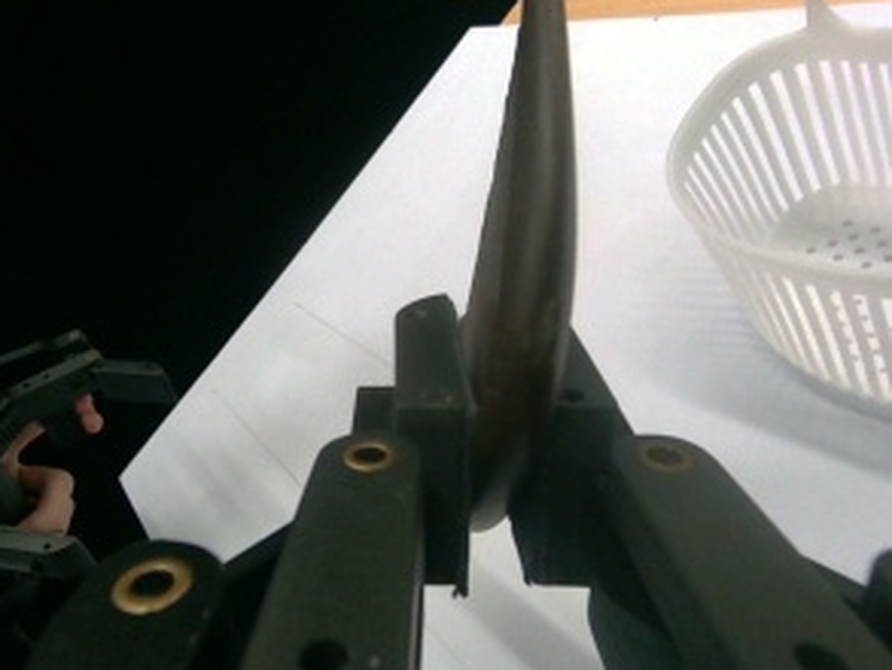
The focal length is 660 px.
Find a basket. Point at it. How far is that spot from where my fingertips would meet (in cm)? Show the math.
Where the fingertips would meet: pixel (465, 357), depth ≈ 11.2 cm
Basket: pixel (863, 172), depth ≈ 27.4 cm
Ahead = object depth - fingertip depth = 27.4 - 11.2 = 16.2 cm
Right of the fingertips ≈ 17.9 cm
Down from the fingertips ≈ -6.8 cm
Distance = sqrt(ahead^2 + right^2 + down^2) = sqrt(16.2^2 + 17.9^2 + (-6.8)^2) = 25.1 cm
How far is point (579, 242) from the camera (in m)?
0.379
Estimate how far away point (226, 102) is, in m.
1.105
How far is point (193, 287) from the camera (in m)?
1.154
